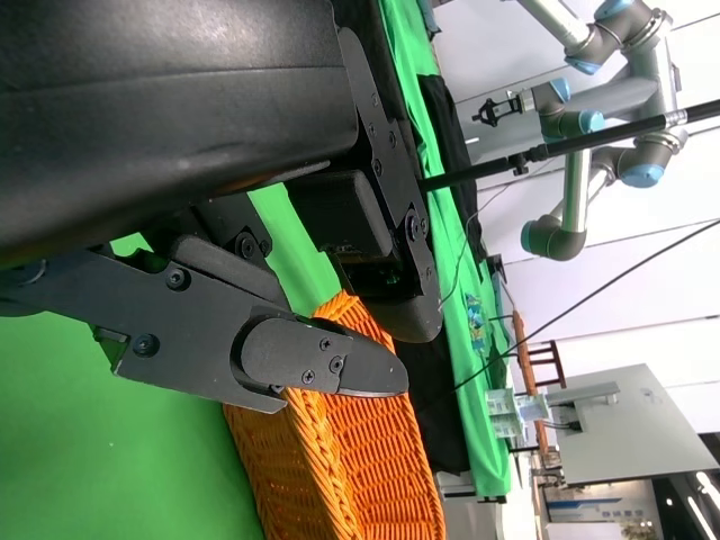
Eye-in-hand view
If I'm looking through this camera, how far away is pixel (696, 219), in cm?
about 174.6 cm
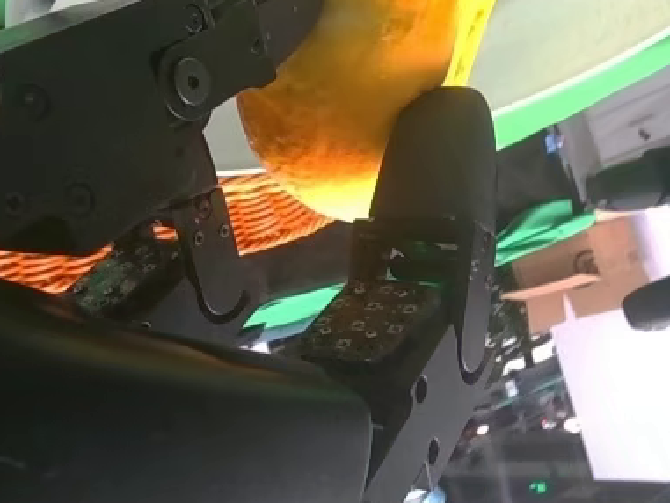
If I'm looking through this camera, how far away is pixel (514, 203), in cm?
about 117.2 cm
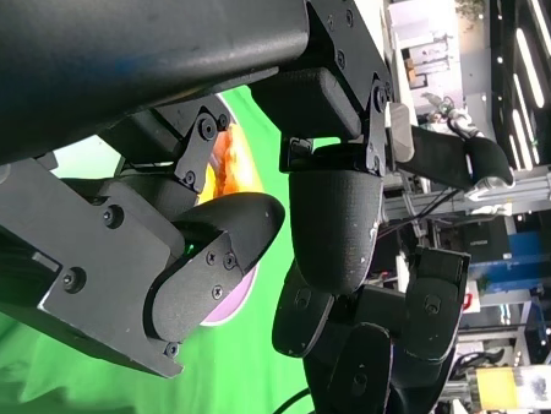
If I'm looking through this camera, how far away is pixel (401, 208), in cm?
about 272.6 cm
